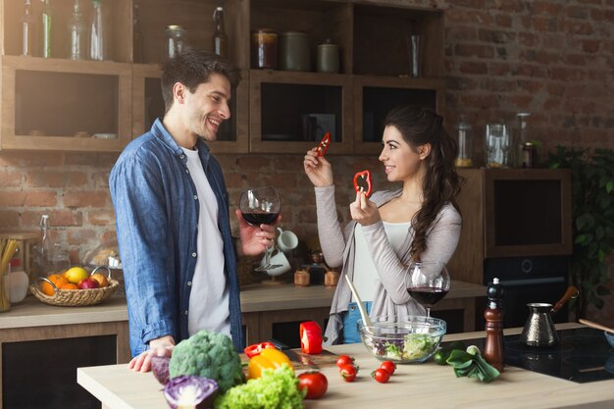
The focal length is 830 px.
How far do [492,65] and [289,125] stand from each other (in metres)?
1.60

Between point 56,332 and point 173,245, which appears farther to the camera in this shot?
point 56,332

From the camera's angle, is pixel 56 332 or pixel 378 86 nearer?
pixel 56 332

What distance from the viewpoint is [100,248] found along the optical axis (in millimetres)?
4055

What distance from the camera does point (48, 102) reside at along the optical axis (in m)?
3.86

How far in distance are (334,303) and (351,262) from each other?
0.59 feet

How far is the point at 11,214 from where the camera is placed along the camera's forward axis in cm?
401

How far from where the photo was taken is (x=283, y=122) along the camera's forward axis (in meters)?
4.29

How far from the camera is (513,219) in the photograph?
15.2ft

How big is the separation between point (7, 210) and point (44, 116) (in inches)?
19.9

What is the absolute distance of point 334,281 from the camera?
420 centimetres

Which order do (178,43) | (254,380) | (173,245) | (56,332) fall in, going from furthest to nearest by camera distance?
(178,43) > (56,332) > (173,245) > (254,380)

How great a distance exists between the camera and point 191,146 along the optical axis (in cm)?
299

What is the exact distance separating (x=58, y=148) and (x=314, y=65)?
149 centimetres

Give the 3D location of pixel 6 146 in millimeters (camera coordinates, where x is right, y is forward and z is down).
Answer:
(-1318, 3654, -254)

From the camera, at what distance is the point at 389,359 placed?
92.4 inches

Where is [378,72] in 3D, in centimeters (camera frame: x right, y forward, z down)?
(41, 482, -77)

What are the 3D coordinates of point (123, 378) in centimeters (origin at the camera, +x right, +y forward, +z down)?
(-47, 214, 45)

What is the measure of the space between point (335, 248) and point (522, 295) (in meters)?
1.57

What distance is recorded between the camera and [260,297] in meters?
3.83

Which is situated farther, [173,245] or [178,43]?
[178,43]

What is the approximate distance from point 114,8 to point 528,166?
243 cm

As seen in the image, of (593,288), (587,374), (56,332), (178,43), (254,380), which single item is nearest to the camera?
(254,380)
